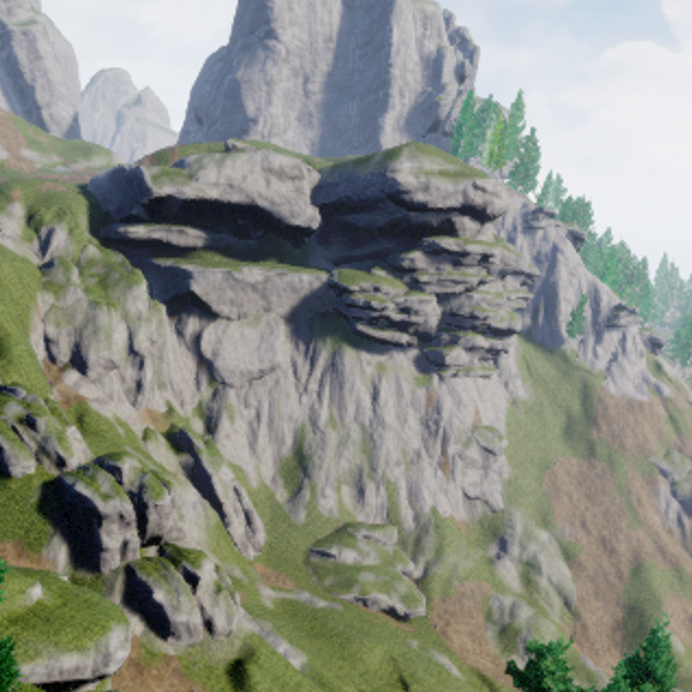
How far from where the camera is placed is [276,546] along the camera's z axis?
69.2 m

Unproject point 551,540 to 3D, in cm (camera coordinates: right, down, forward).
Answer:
(2211, 2153, 8412)

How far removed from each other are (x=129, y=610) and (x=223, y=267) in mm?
43119

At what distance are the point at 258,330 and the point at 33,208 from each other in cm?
2816

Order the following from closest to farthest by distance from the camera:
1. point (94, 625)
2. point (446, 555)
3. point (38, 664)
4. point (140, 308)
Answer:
point (38, 664) < point (94, 625) < point (140, 308) < point (446, 555)

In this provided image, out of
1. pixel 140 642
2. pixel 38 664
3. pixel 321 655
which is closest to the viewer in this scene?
pixel 38 664

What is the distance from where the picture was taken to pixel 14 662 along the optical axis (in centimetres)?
1281

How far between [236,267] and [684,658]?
59.7 meters

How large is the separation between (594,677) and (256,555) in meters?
34.0

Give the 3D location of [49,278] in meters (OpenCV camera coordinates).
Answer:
(-29.54, -6.73, 65.17)

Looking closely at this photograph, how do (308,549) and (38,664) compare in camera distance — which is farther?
(308,549)

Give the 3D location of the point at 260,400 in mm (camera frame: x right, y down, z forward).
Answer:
(-9726, 5810, 75861)

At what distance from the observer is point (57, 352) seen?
6170 centimetres

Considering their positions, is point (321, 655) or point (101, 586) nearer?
point (101, 586)

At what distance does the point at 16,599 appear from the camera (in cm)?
2754

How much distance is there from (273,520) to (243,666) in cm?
3182

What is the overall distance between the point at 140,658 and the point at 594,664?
52330 mm

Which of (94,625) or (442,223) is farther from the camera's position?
(442,223)

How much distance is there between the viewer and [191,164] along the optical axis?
251ft

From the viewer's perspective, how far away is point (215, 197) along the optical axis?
74.5 m

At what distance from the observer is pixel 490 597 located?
74330mm

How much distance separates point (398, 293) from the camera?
8069 centimetres

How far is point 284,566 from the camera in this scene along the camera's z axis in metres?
67.7
